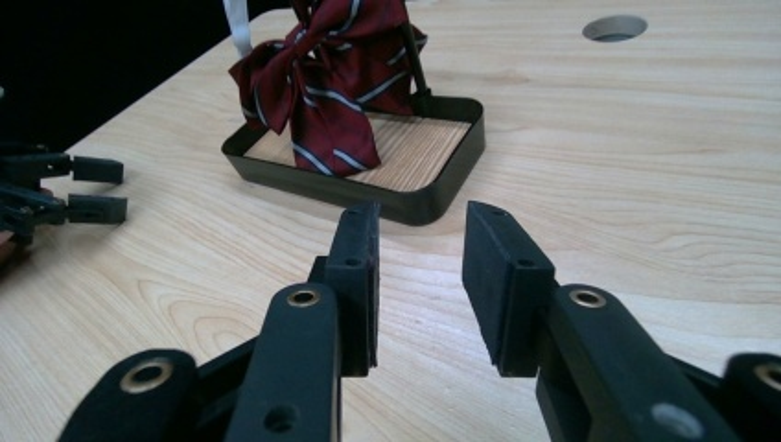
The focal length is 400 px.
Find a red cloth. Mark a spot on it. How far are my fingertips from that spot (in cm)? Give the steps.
Where the fingertips would meet: pixel (421, 244), depth ≈ 11.2 cm
Red cloth: pixel (323, 74), depth ≈ 26.4 cm
Forward = object depth - fingertip depth = 26.4 - 11.2 = 15.2 cm
Right of the fingertips ≈ -5.3 cm
Down from the fingertips ≈ -10.3 cm
Total distance = √(forward² + right² + down²) = √(15.2² + (-5.3)² + (-10.3)²) = 19.1 cm
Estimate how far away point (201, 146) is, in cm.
40.6
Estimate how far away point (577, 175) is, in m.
0.24
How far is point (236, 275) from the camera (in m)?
0.27
